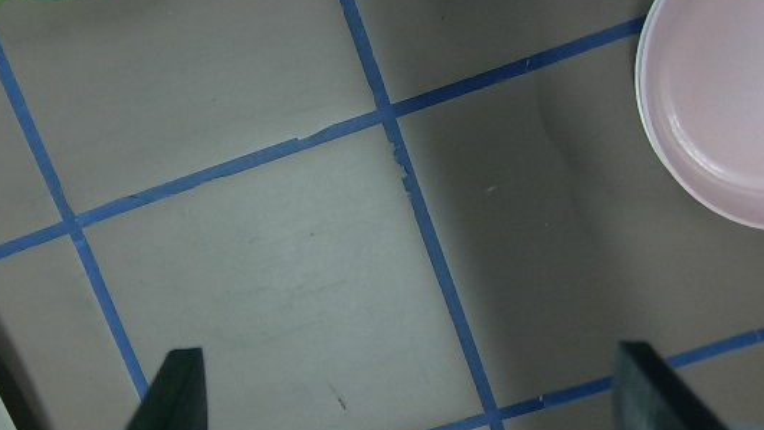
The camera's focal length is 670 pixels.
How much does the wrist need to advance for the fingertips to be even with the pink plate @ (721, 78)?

It's 11.2 inches.

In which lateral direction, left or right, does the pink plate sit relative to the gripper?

Should be right.

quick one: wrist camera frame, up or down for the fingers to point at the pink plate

Nudge it up.

